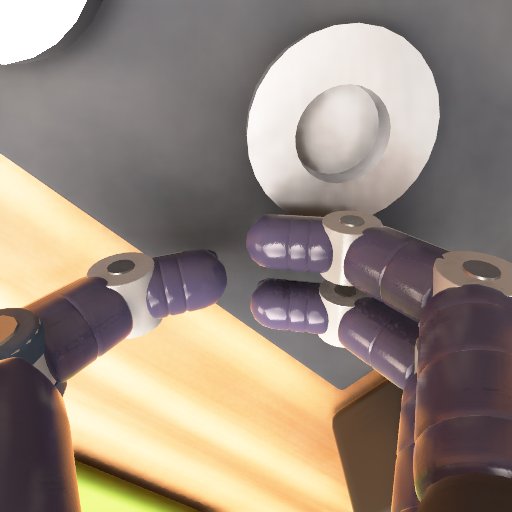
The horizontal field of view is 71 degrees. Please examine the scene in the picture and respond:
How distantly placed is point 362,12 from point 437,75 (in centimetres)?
2.9

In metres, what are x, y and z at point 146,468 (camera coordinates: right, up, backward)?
(-0.064, -0.123, -0.208)

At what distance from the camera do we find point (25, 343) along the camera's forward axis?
0.07 metres

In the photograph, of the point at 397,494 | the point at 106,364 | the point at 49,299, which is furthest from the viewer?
the point at 106,364

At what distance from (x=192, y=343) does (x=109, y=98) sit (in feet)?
0.34

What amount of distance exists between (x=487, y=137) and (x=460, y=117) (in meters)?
0.01

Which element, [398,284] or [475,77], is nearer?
[398,284]

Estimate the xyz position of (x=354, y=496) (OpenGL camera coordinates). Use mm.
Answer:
(42, -102, -152)

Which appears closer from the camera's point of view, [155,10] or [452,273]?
[452,273]

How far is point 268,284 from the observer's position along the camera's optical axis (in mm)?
115

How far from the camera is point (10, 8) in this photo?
8.6 cm

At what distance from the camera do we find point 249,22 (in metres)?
0.10

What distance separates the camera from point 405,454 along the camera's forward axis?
0.07m

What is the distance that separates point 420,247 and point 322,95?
0.06 metres

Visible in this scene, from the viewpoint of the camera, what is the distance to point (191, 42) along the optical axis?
0.328 feet

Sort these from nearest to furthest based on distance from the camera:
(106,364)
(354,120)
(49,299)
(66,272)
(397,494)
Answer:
1. (397,494)
2. (49,299)
3. (354,120)
4. (66,272)
5. (106,364)

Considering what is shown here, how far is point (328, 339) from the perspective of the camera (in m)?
0.11

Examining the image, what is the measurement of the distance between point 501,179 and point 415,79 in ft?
0.18

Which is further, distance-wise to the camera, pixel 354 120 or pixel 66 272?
pixel 66 272

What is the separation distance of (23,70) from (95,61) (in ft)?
0.07

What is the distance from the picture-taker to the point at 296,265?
0.330 feet

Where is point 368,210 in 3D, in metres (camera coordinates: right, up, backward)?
(0.037, 0.015, -0.117)

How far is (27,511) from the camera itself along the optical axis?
48mm
